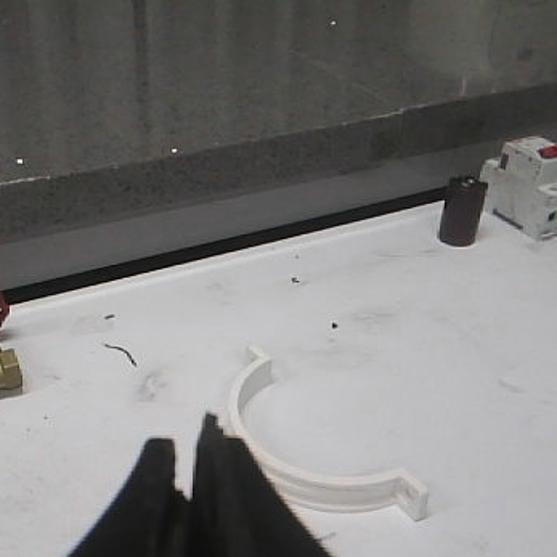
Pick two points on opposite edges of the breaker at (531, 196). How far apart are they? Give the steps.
Actual size ≈ 8.3 cm
Edge pixels: (523, 139), (538, 238)
Size in pixels = √((538 - 523)² + (238 - 139)²) = 100 px
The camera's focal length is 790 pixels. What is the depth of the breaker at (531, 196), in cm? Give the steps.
Depth = focal length · actual size / size in pixels = 790 · 8.3 / 100 = 65.6 cm
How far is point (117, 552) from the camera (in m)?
0.087
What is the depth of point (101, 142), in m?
0.586
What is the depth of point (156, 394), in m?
0.499
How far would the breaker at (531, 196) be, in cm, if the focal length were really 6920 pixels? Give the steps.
Depth = focal length · actual size / size in pixels = 6920 · 8.3 / 100 = 574.4 cm
